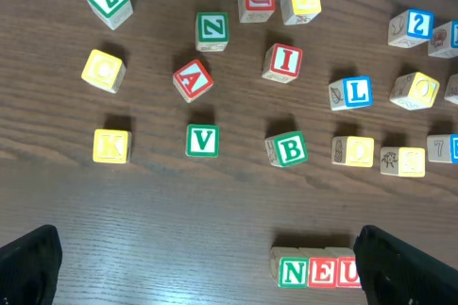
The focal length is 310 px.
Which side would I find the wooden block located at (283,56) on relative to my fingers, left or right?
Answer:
The answer is right.
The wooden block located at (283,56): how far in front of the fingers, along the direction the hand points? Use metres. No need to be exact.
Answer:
0.24 m in the pointing direction.
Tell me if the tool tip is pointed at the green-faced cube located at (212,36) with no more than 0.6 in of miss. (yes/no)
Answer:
No
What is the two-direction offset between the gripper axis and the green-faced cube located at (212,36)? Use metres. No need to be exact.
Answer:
Move the gripper 0.01 m to the right and 0.03 m up.
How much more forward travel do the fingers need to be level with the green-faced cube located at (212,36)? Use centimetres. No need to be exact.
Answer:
Close to 24 cm.
